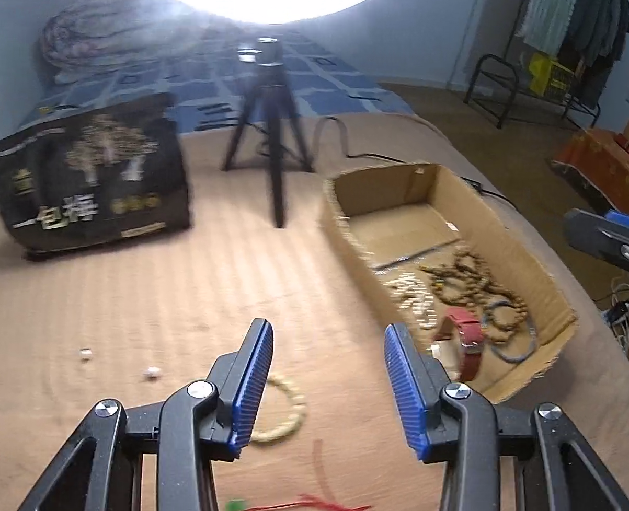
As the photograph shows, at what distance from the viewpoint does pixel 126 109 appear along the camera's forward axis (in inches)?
9.36

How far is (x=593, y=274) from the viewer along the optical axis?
33.25 inches

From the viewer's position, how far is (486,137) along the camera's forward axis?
1.397 metres

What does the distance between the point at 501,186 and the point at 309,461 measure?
1.251 m

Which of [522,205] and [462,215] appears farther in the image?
[522,205]

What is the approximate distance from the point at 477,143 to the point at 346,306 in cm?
138.9

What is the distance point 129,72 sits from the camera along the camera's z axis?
0.715 metres

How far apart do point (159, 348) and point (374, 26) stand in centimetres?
179.6

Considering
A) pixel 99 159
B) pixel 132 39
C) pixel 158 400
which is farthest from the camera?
pixel 132 39

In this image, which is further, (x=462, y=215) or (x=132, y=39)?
(x=132, y=39)

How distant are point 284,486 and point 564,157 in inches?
69.84

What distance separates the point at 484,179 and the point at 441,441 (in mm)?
536

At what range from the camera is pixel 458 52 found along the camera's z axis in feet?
5.378

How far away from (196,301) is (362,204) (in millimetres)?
209

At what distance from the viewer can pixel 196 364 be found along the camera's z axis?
9.57 inches

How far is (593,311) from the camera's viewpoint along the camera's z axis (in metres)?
0.321

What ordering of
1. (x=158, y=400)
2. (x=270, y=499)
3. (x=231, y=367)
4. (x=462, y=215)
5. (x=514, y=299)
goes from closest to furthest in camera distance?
(x=231, y=367) → (x=270, y=499) → (x=158, y=400) → (x=514, y=299) → (x=462, y=215)

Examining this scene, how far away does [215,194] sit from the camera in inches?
15.08

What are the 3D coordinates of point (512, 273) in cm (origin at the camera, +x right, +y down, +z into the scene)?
(21.7, 2.1, 30.7)

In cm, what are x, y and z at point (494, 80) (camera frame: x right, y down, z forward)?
(103.7, -101.6, 145.6)

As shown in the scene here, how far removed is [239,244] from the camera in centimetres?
33.5

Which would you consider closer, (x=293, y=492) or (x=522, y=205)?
(x=293, y=492)

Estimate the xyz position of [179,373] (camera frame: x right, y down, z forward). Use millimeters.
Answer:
(-111, 97, 236)
